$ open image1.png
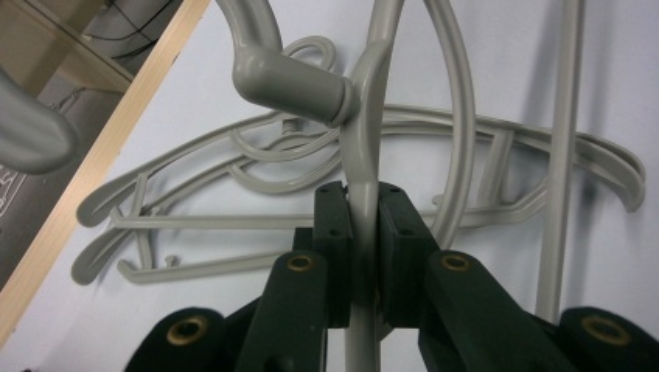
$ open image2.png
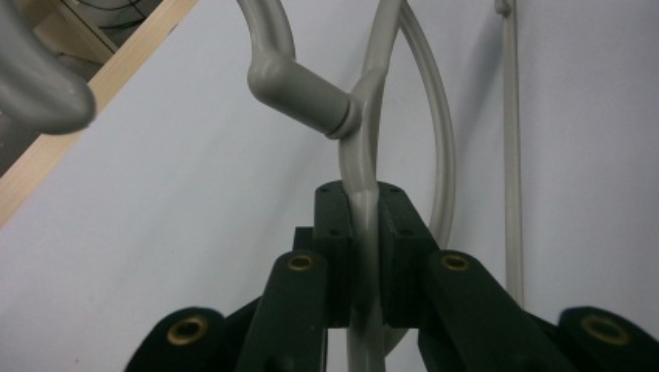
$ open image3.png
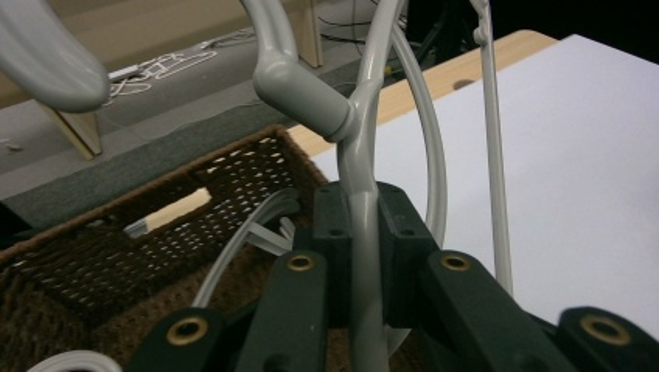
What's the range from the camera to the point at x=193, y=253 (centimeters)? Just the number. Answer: 36.4
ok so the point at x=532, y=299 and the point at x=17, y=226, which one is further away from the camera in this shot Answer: point at x=17, y=226
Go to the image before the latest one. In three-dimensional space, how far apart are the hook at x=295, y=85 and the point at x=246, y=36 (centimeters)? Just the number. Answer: 30.1
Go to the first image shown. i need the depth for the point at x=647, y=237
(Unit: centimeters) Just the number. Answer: 17.6
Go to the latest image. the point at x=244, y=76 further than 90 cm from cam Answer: Yes.
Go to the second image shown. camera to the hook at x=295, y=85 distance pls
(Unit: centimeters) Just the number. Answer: 6.9
